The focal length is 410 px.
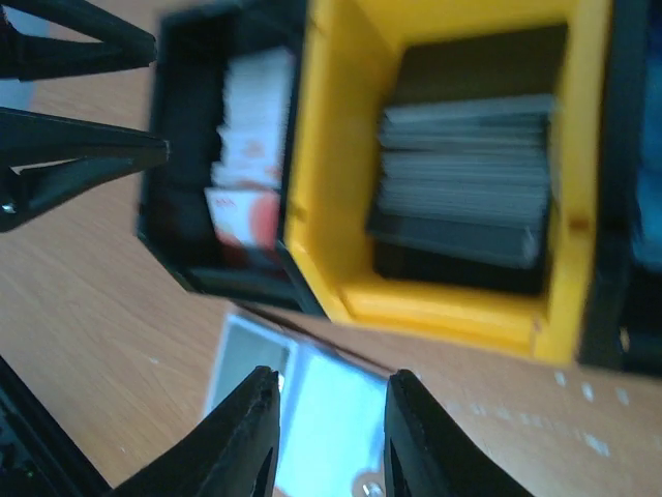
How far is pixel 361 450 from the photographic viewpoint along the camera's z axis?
24.1 cm

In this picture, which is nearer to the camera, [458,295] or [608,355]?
[608,355]

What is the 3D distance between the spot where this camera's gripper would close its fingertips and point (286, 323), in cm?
19.4

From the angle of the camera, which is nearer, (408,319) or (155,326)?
(408,319)

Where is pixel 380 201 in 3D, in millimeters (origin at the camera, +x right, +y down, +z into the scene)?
(28, -26, 231)

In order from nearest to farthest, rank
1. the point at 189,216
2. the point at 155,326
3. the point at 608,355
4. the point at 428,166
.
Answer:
the point at 608,355
the point at 428,166
the point at 189,216
the point at 155,326

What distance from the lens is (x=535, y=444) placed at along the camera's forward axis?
0.204 metres

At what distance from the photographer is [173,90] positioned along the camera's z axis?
25.8 centimetres

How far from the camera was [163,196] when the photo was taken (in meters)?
0.258

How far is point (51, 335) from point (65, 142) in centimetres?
38.6

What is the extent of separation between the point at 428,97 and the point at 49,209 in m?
0.192

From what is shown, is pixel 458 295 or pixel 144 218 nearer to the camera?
pixel 458 295

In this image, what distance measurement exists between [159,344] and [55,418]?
0.189m

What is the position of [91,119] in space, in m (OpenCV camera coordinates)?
(-0.252, -0.134, 0.423)

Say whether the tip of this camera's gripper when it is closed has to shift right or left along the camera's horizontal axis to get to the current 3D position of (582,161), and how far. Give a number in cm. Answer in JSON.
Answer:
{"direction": "right", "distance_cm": 8.3}

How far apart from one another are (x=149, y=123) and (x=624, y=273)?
25.6 centimetres

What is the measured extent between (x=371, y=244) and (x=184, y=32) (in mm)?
180

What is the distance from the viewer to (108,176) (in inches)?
6.79

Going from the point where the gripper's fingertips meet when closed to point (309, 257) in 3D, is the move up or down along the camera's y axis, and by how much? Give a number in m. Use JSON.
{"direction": "up", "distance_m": 0.028}

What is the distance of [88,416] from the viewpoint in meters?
0.394

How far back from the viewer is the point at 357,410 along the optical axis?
9.61 inches

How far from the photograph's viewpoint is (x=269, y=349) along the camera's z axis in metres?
0.277

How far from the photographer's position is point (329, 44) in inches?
7.51

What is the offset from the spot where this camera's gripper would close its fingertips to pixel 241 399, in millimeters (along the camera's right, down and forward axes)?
(-17, -5, -23)

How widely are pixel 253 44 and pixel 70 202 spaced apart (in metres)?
0.298

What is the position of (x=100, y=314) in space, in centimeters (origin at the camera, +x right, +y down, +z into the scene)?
(-22.5, 6.6, 39.4)

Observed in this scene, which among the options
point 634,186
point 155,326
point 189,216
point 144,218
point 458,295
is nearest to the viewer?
point 634,186
